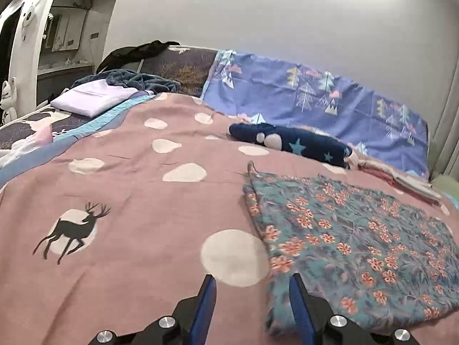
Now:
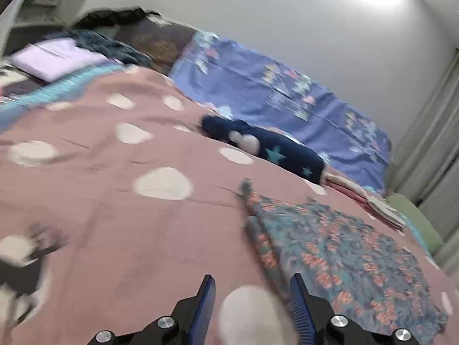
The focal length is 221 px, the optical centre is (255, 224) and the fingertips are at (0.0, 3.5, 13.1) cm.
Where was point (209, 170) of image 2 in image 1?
[223, 161]
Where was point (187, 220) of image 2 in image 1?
[199, 193]
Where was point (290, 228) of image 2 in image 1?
[283, 190]
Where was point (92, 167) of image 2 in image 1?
[131, 170]
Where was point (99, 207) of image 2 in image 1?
[134, 191]
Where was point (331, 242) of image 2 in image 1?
[333, 203]
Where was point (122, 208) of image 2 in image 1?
[151, 190]
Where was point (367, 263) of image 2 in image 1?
[374, 222]
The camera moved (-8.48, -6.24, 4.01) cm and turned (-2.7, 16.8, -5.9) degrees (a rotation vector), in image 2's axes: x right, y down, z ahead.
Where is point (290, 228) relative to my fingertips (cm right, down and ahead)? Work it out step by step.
Match in image 1: (283, 190)
Lens distortion: small
Corrected for the turn = (283, 190) rotated by (2.7, -16.8, 5.9) degrees = (222, 179)
Parallax in x = 222 - 290 = -68 px
Pixels from centre = 222 - 255 = -33 px
Depth = (focal length · move right - pixels from centre · move ahead) / parallax = (221 · (-8.48) - (-33) · 4.01) / (-68) = (-1874.08 - (-132.33)) / (-68) = -1741.75 / (-68) = 25.6 cm
Right of the camera = (x - centre x) · depth / focal length = (290 - 255) · 25.6 / 221 = 4.1 cm
Down from the camera = (y - centre y) · depth / focal length = (228 - 224) · 25.6 / 221 = 0.5 cm
From the fingertips = (right, down, depth) - fingertips = (4.1, 0.5, 25.6) - (0.0, 3.5, 13.1) = (4.1, -3.0, 12.5) cm
If I closed now, would that point be between the fingertips? no
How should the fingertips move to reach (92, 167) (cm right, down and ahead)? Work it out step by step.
Match in image 1: (131, 170)
Lens distortion: too large to triangulate
Estimated depth ≈ 20.9 cm
Right of the camera ≈ -19.9 cm
Down from the camera ≈ -6.9 cm
From the fingertips = (right, down, depth) - fingertips = (-19.9, -6.9, 20.9) - (0.0, 3.5, 13.1) = (-19.9, -10.4, 7.8) cm
If I closed now, would that point be between the fingertips? no
